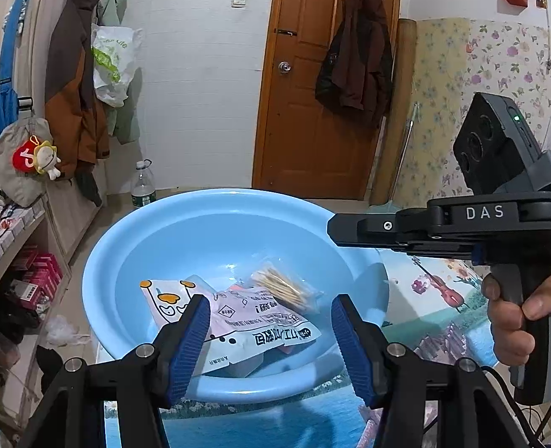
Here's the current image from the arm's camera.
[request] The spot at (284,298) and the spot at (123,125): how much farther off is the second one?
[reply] About 78.6 centimetres.
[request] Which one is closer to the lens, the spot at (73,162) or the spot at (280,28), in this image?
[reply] The spot at (73,162).
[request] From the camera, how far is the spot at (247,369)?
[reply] About 18.2 centimetres.
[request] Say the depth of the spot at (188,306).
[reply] About 10.0 centimetres.
